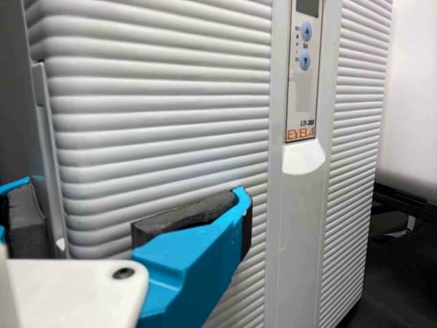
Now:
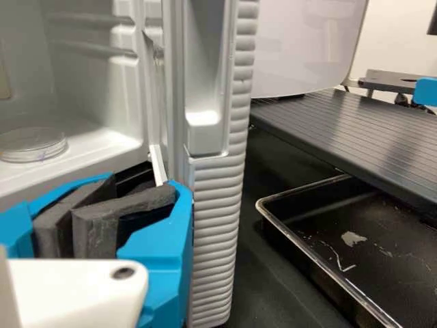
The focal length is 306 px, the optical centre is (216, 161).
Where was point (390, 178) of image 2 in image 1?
out of view
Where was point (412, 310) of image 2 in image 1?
out of view
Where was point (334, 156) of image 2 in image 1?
out of view
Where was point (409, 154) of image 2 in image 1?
out of view
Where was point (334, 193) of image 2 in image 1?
out of view
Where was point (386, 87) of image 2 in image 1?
out of view
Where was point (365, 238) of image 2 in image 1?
out of view
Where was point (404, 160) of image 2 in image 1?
out of view
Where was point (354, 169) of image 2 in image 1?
out of view
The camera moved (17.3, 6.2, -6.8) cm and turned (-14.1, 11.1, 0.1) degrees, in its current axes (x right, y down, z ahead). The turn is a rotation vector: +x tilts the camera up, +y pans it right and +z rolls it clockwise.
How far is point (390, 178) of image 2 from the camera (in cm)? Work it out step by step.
In image 1: out of view, so can't triangulate
Estimated depth ≈ 26.6 cm
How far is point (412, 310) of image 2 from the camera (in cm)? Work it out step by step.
In image 1: out of view, so can't triangulate
Estimated depth ≈ 34.8 cm
